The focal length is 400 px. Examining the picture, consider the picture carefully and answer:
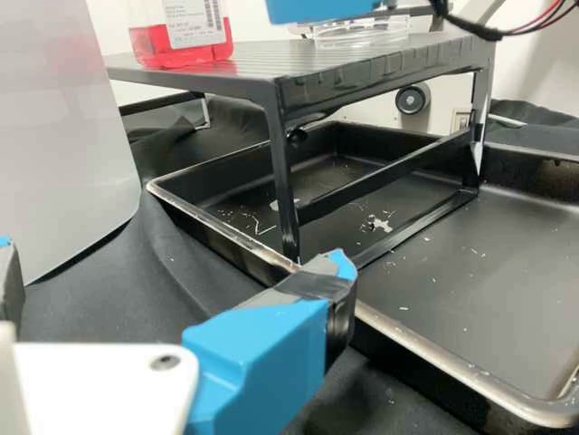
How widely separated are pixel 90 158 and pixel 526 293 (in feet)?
1.184

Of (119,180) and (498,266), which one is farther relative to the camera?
(119,180)

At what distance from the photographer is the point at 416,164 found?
1.075 ft

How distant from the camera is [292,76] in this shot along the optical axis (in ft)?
0.722

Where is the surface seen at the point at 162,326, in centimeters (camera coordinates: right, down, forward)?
(-8.5, 7.3, 27.8)

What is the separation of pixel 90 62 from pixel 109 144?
0.232 feet

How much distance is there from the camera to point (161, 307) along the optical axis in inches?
11.56

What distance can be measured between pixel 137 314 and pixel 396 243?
209 millimetres

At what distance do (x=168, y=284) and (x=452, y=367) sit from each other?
0.207m

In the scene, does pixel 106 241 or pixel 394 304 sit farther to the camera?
pixel 106 241

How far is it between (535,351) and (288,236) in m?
0.155

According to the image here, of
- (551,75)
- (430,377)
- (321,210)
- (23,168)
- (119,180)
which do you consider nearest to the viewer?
(430,377)

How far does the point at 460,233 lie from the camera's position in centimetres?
34.6

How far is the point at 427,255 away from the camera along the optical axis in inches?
12.66

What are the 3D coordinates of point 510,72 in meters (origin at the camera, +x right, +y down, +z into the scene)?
(0.337, -0.222, 0.620)

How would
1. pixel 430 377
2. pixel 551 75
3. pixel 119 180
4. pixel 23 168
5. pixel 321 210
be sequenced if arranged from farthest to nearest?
pixel 551 75, pixel 119 180, pixel 23 168, pixel 321 210, pixel 430 377

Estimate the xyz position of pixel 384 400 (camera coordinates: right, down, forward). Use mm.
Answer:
(50, 92, 209)

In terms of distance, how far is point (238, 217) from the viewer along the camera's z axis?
1.348 feet

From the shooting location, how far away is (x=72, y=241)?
36.1cm

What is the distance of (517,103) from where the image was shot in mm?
612

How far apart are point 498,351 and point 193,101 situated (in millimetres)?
718

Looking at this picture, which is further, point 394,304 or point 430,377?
point 394,304

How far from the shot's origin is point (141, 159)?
537 millimetres
